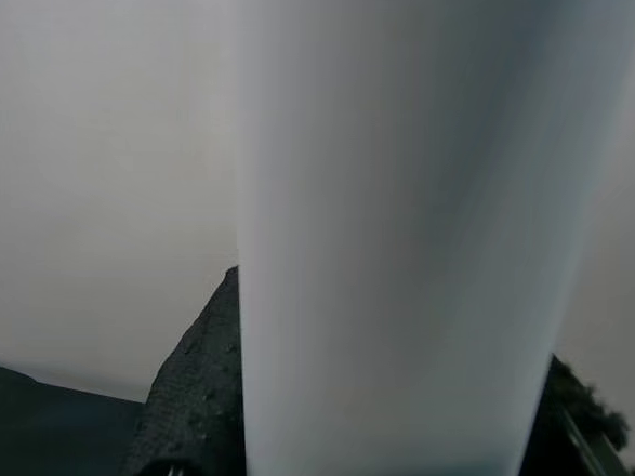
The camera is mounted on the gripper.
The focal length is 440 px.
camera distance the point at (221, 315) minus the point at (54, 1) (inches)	-9.1
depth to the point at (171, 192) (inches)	13.9
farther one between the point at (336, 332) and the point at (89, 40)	point at (89, 40)
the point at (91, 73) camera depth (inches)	12.7
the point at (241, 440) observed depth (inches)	2.5
